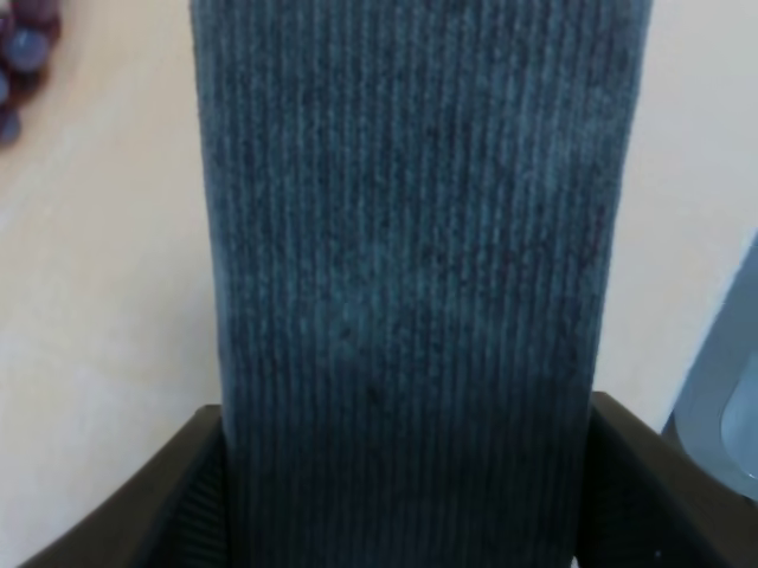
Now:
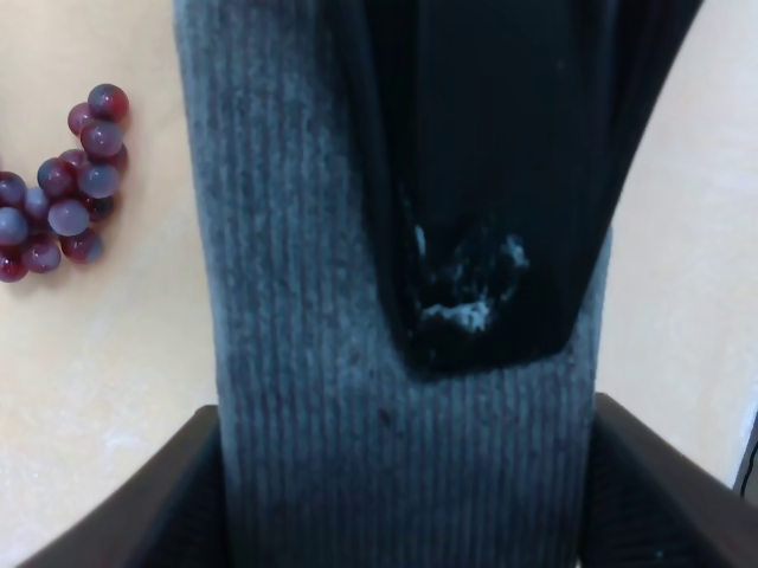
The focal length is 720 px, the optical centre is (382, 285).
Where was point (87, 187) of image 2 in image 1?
[9, 55]
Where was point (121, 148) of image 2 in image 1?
[54, 16]
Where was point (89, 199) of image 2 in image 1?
[10, 69]
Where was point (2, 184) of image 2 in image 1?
out of view
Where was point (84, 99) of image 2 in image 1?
out of view
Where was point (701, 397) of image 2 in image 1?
[637, 368]
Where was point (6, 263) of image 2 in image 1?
out of view
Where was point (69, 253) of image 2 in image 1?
out of view
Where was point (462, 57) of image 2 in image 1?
out of view
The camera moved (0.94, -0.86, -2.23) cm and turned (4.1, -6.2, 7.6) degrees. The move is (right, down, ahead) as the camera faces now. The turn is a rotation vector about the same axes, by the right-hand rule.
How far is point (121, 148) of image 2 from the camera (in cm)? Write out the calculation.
Same point in image 1: (54, 16)
Lens distortion: small
Without the rotation = (54, 16) rotated by (-4.1, 6.2, -7.6) degrees = (123, 121)
Parallax in y = 121 - 148 = -27 px
Pixels from centre = 121 - 285 = -164 px
Depth = (focal length × move down - pixels from centre × move ahead) / parallax = (720 × (-0.86) - (-164) × (-2.23)) / (-27) = (-619.2 - 365.72) / (-27) = -984.92 / (-27) = 36.5 cm
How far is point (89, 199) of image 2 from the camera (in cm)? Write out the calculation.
Same point in image 1: (10, 69)
Lens distortion: small
Without the rotation = (10, 69) rotated by (-4.1, 6.2, -7.6) degrees = (89, 175)
Parallax in y = 175 - 199 = -24 px
Pixels from centre = 175 - 285 = -110 px
Depth = (focal length × move down - pixels from centre × move ahead) / parallax = (720 × (-0.86) - (-110) × (-2.23)) / (-24) = (-619.2 - 245.3) / (-24) = -864.5 / (-24) = 36.0 cm
